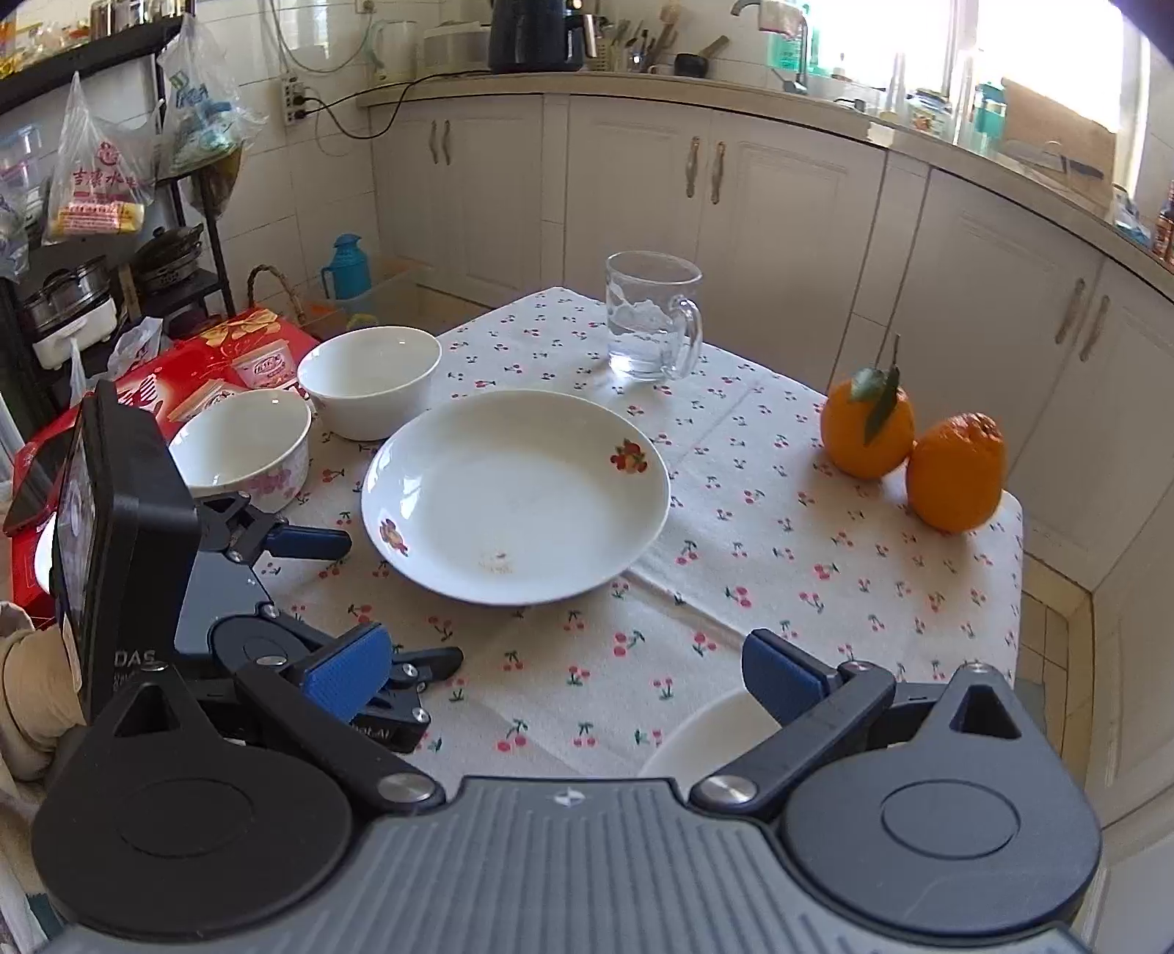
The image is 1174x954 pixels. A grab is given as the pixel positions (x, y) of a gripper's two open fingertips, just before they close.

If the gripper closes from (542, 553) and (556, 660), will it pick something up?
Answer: Yes

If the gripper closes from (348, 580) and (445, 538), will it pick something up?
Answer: Yes

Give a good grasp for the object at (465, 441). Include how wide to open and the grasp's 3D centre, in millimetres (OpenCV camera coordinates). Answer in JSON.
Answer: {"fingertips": [[366, 570], [431, 550]], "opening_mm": 40, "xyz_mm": [-96, 32, 301]}

